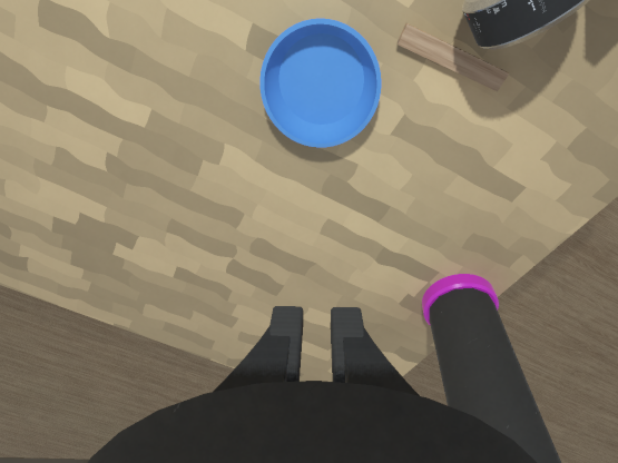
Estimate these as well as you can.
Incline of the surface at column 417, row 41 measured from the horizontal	0°
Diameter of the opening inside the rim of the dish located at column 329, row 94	9.5 centimeters
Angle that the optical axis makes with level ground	55°
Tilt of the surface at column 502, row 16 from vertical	48°
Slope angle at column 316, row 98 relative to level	0°
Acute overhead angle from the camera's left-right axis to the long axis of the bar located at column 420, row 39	21°
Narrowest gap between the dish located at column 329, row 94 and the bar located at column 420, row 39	2.2 centimeters
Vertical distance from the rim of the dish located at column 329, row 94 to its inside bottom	2.1 centimeters
